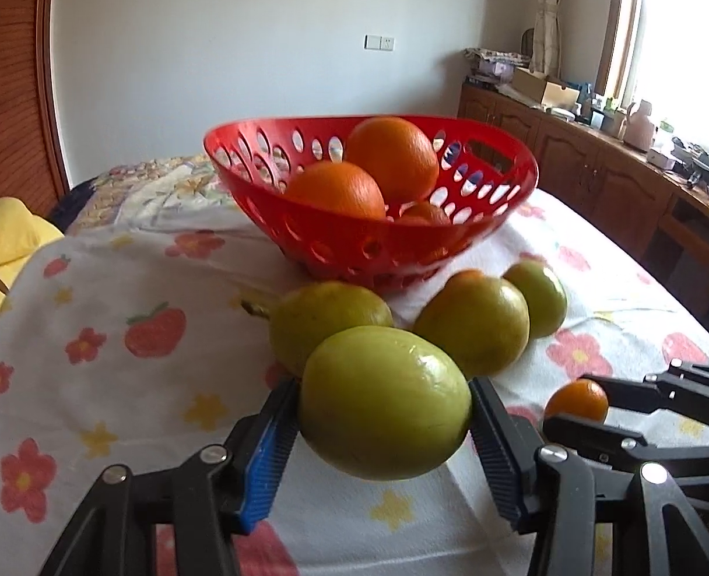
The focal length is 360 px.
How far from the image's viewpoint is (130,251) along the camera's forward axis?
287mm

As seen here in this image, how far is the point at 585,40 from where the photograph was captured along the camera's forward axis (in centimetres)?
131.4

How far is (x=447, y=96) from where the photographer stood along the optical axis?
6.618ft

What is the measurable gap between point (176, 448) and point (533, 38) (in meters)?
2.56

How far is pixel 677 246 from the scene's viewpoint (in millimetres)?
1059

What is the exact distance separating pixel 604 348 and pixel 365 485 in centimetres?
20.7

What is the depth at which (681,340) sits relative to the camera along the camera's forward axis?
0.23 metres

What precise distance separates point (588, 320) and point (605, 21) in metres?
2.03

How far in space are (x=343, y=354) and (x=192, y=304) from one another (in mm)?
183

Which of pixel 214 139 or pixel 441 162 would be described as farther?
pixel 441 162

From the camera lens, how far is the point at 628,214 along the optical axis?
1.07 meters

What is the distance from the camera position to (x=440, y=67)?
1.87 m

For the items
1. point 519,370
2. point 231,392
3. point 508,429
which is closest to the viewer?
point 508,429

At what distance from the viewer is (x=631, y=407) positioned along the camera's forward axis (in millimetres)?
150

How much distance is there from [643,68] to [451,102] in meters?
1.26

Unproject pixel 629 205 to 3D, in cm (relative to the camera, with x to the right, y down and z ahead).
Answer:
(105.0, -32.5, 105.1)

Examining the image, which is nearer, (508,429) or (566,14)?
(508,429)

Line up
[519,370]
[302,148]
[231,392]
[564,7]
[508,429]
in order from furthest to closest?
[564,7], [302,148], [519,370], [231,392], [508,429]

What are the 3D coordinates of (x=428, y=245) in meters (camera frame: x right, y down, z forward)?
(0.040, -0.023, 0.189)

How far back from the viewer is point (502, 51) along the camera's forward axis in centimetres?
184.0

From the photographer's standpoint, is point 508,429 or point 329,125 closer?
point 508,429

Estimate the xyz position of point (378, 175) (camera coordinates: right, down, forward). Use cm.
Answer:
(1.8, -9.1, 28.0)

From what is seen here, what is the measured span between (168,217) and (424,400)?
1.116 ft
